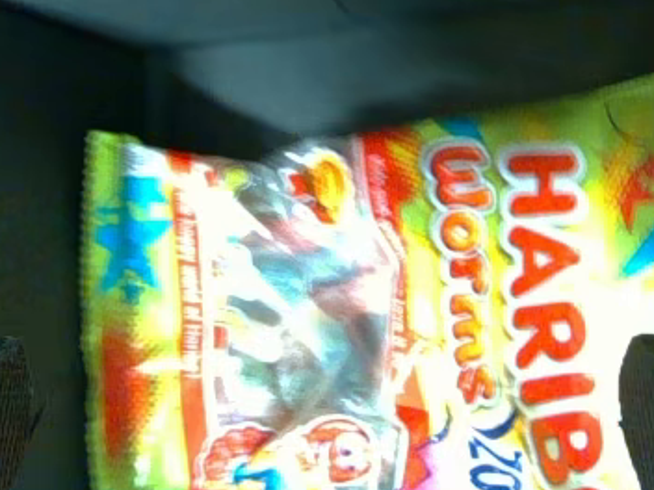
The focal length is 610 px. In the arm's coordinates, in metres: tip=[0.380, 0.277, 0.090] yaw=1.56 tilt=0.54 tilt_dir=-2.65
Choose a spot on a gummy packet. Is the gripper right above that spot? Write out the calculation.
Gummy packet: at (368, 301)
Where the gripper would land: (388, 305)
Error right in the picture ≈ -0.005 m
Error up in the picture ≈ 0.001 m
Picture right, in the arm's axes = (cos(yaw), sin(yaw)) = (cos(1.56), sin(1.56)) = (0.011, 1.000)
Picture up, in the arm's axes = (-sin(yaw), cos(yaw)) = (-1.000, 0.011)
Move = error right * picture right + error up * picture up = -0.005 * (0.011, 1.000) + 0.001 * (-1.000, 0.011) = (-0.001, -0.005) m
Target = tip + move = (0.380, 0.277) + (-0.001, -0.005) = (0.379, 0.272) m
Distance to move = sqrt((-0.001)^2 + (-0.005)^2) = 0.005 m
Lined up (within 0.02 m)? 0.005 < 0.02, so yes
